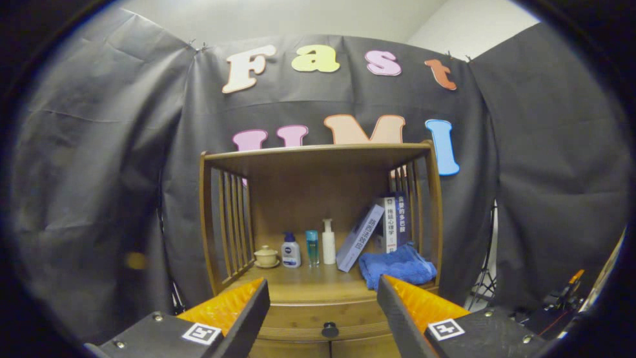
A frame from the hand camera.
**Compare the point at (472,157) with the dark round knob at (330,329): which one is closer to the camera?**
The dark round knob at (330,329), it seems.

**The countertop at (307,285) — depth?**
Depth: 49.5 centimetres.

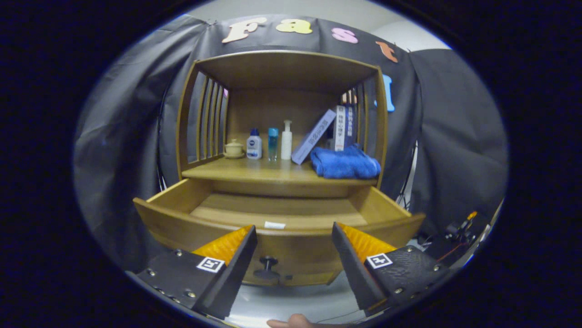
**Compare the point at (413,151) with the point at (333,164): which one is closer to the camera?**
The point at (333,164), it seems.

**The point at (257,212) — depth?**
Depth: 39.0 centimetres.

